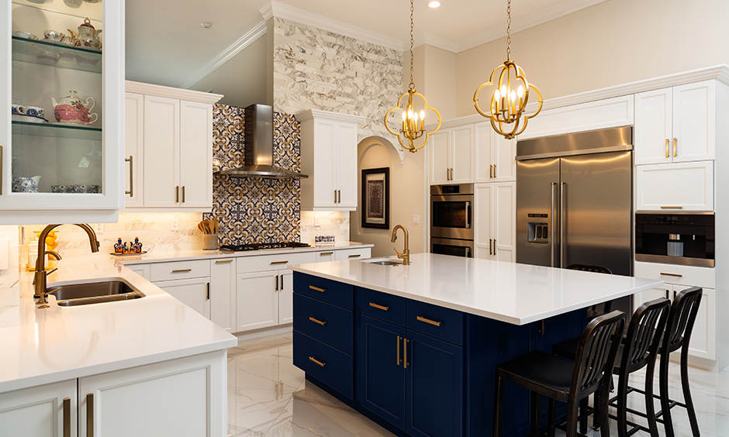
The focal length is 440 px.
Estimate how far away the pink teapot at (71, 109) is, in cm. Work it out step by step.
Edge pixels: (52, 105), (95, 105)
Real span ≈ 14.4 cm
Span in pixels = 95 - 52 = 43 px
Depth = focal length × real span / span in pixels = 440 × 14.4 / 43 = 147.3 cm
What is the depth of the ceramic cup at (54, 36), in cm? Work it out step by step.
Edge pixels: (43, 33), (64, 36)
Real span ≈ 7.2 cm
Span in pixels = √((64 - 43)² + (36 - 33)²) = 21 px
Depth = focal length × real span / span in pixels = 440 × 7.2 / 21 = 150.9 cm
